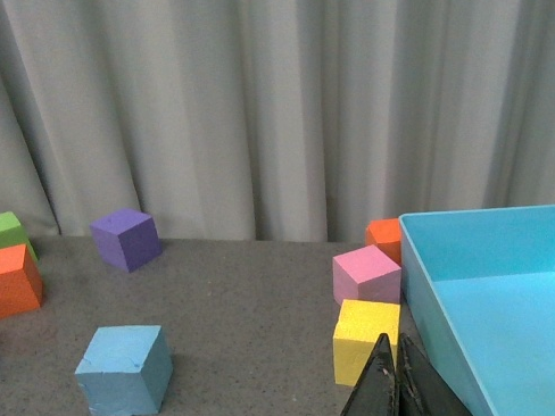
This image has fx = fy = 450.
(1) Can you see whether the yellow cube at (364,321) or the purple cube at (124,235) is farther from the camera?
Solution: the purple cube
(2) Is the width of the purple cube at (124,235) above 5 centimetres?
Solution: yep
